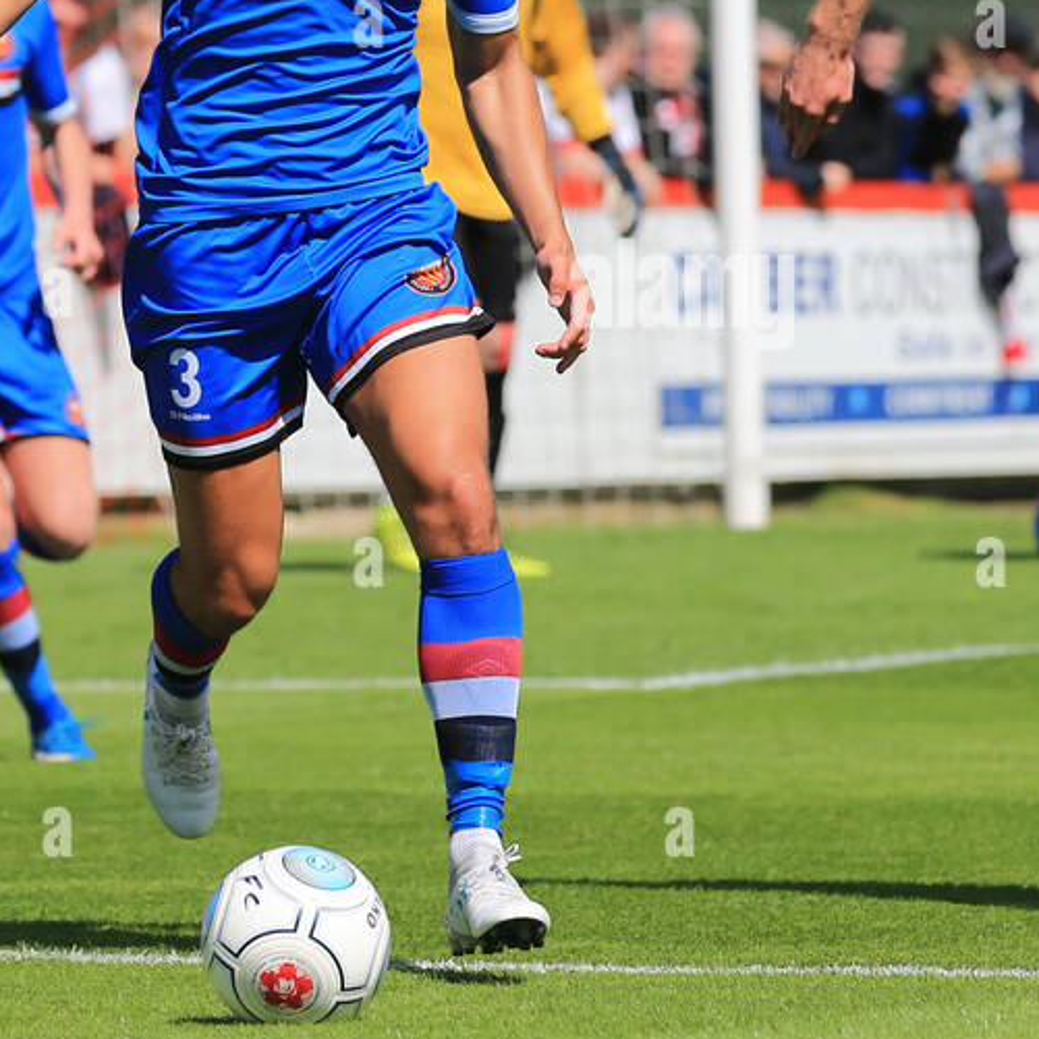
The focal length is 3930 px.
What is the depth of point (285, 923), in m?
6.09
